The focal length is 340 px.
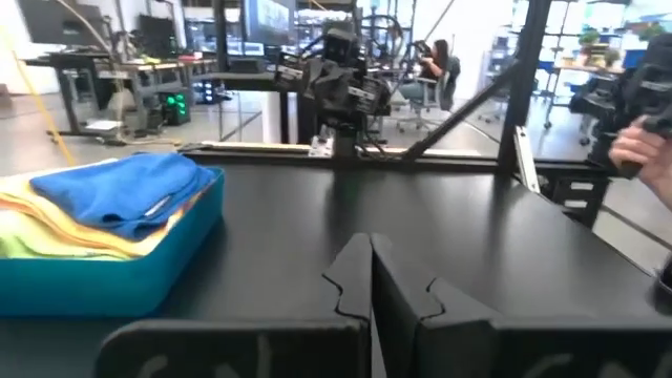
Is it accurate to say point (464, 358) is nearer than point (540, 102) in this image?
Yes

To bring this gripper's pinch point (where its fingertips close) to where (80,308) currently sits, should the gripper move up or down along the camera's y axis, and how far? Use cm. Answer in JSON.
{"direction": "down", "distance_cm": 8.6}

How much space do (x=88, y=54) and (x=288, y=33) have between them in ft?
11.101

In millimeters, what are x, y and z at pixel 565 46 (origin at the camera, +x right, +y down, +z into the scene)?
(2843, -1835, 4218)

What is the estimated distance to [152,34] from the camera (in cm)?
437.1

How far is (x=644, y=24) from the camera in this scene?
12.285 ft

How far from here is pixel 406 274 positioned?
76mm

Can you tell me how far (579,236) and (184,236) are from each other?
52.1 centimetres

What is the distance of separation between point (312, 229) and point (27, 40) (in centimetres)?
479.4

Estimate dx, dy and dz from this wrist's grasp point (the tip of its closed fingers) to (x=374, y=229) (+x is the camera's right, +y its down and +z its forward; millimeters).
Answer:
(41, 33, 376)

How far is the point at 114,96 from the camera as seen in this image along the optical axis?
13.508ft

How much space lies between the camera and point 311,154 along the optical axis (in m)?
0.765

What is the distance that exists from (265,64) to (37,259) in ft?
4.071

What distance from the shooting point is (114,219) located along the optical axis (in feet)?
1.144

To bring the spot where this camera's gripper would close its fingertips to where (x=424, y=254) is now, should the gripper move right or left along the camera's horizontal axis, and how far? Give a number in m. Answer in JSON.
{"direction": "right", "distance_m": 0.098}

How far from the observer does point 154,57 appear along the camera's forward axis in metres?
4.428

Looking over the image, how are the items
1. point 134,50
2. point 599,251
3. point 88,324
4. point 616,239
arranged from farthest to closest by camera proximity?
point 134,50
point 616,239
point 599,251
point 88,324

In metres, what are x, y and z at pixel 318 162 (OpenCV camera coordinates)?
(-0.044, -0.068, 0.751)

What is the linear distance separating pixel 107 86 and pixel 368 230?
4.741 meters

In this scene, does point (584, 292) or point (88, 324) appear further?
point (584, 292)

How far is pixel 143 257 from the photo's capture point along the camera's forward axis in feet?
0.968

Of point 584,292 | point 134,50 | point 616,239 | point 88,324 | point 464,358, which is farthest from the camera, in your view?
point 134,50

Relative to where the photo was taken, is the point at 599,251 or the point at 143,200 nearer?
the point at 143,200

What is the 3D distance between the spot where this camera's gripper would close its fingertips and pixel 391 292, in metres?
0.032

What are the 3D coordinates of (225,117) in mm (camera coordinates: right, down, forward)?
(-1561, -1045, 4667)

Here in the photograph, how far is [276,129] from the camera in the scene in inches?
85.44

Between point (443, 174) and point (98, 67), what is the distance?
450.9 cm
